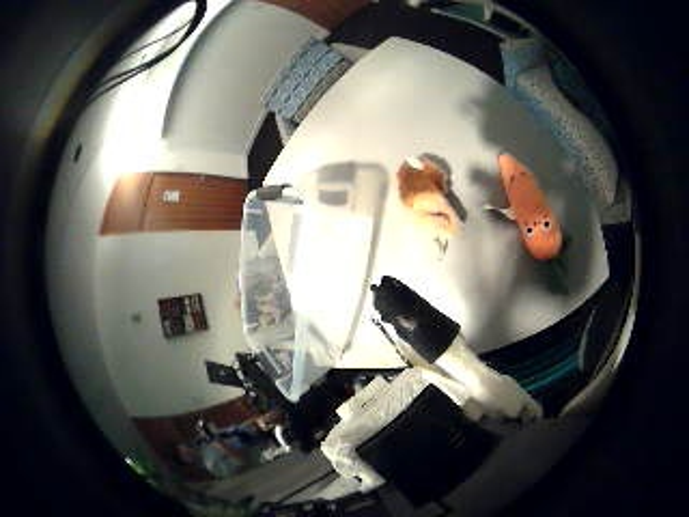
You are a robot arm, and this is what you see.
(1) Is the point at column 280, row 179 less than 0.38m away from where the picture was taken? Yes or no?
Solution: No
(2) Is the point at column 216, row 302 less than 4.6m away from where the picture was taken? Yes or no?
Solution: Yes
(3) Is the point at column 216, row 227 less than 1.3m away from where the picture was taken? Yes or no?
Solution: No
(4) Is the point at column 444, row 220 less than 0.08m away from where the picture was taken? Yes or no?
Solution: No
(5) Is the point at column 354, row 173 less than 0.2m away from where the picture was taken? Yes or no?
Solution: No
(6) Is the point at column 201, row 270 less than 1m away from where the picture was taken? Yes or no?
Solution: No
